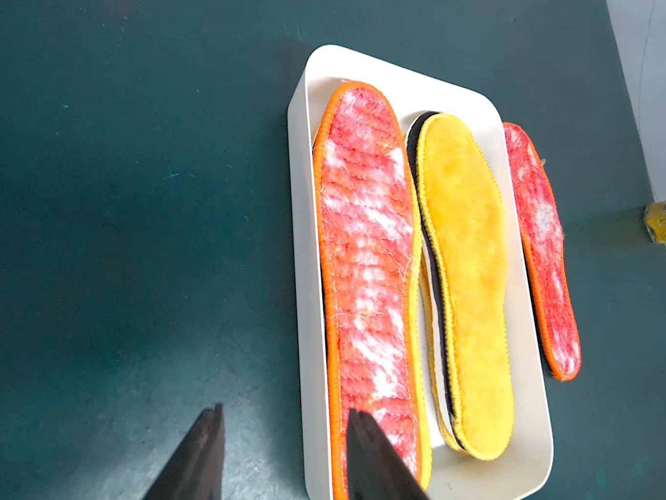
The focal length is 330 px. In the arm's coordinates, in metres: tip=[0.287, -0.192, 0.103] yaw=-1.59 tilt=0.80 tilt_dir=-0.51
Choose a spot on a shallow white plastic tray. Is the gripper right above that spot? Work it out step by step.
Shallow white plastic tray: pixel (473, 488)
Spot straight below the gripper: (215, 380)
Gap right in the image ≈ 0.166 m
Gap up in the image ≈ -0.072 m
Image right, in the arm's axes = (cos(yaw), sin(yaw)) = (cos(-1.59), sin(-1.59)) = (-0.019, -1.000)
Image up, in the arm's axes = (-sin(yaw), cos(yaw)) = (1.000, -0.019)
Move = gap right × image right + gap up × image up = 0.166 × (-0.019, -1.000) + (-0.072) × (1.000, -0.019) = (-0.075, -0.165) m
Goal = tip + move = (0.287, -0.192) + (-0.075, -0.165) = (0.212, -0.357) m
Length of the move = √((-0.075)² + (-0.165)²) = 0.181 m
Lined up (within 0.02 m)? 0.181 ≥ 0.02, so no
